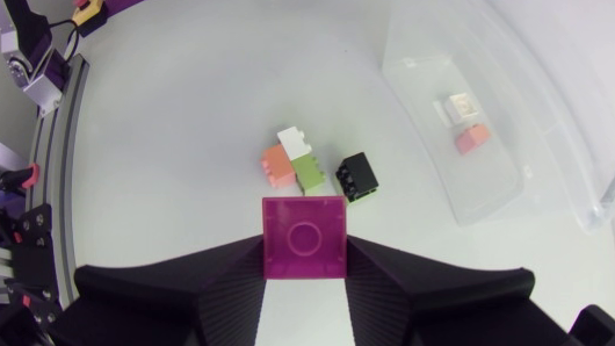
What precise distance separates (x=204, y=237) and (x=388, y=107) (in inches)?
9.89

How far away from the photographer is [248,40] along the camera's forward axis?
0.337 metres

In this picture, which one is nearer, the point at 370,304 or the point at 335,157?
the point at 370,304

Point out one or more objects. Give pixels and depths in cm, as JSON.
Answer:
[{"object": "magenta brick", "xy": [304, 239], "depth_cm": 9.5}]

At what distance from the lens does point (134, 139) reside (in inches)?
10.94

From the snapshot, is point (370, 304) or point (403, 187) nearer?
point (370, 304)

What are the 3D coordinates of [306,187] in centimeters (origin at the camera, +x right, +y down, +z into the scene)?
(-0.1, 1.3, 23.1)

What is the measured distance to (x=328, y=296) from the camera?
0.745 feet

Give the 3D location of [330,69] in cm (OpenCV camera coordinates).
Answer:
(2.9, -13.3, 31.9)

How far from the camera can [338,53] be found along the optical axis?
0.330 m

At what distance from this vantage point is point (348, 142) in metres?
0.283

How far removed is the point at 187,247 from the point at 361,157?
7.41 inches

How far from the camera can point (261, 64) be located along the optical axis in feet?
1.047

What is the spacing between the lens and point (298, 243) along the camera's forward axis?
0.095m

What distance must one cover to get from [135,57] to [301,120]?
0.986ft

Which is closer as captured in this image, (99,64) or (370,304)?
(370,304)

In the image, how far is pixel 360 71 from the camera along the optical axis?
12.57 inches

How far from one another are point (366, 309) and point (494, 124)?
356mm
